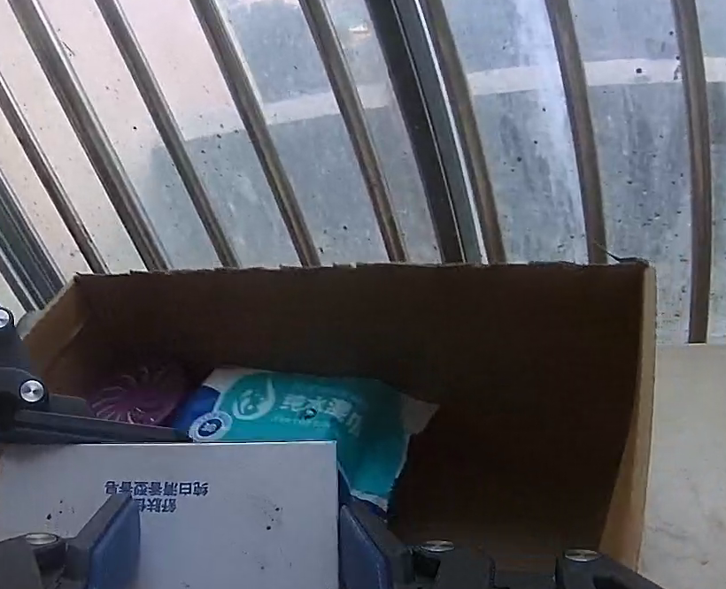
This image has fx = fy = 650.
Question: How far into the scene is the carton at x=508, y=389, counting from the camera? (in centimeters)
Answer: 27.2

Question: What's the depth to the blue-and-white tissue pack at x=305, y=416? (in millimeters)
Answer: 278

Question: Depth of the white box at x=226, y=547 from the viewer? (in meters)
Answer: 0.118

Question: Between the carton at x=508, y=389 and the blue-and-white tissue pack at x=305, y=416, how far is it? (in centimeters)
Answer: 8.7

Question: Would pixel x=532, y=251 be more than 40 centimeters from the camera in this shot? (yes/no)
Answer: yes

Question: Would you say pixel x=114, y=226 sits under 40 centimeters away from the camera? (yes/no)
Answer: no

